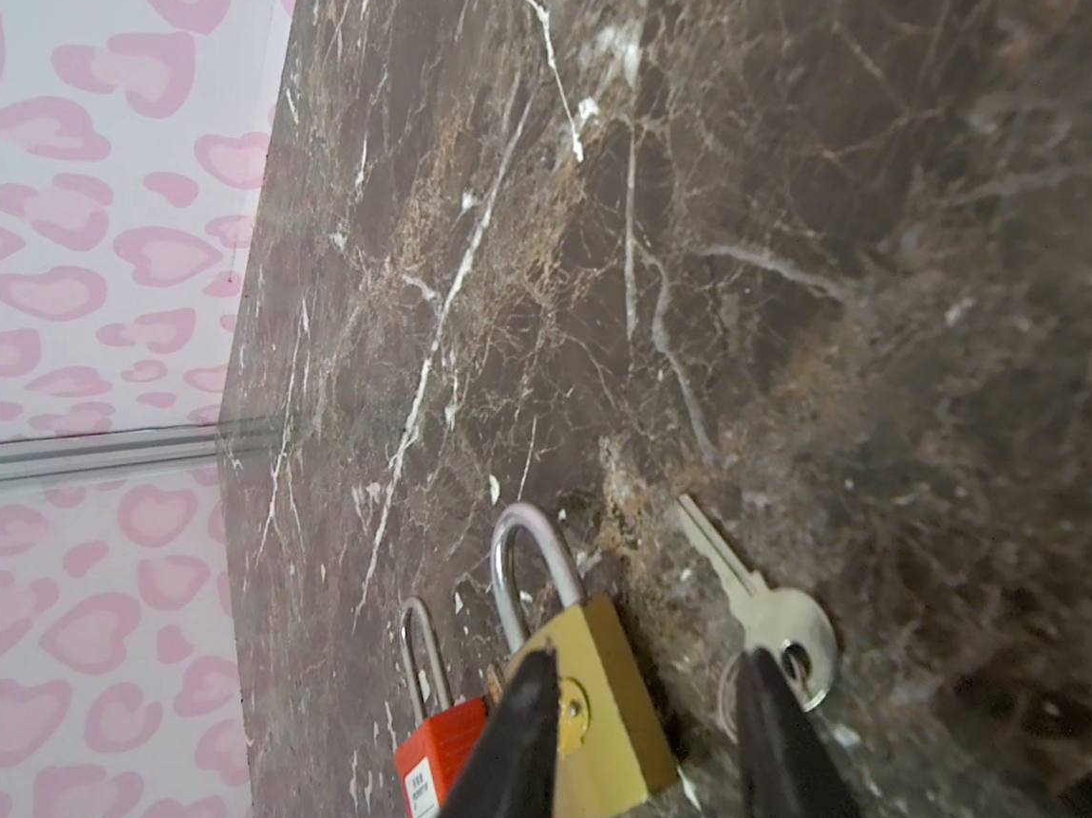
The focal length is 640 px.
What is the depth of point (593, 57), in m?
0.16
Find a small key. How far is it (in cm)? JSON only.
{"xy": [761, 608], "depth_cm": 12.1}
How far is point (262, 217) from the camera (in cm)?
48.9
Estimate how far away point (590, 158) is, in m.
0.16
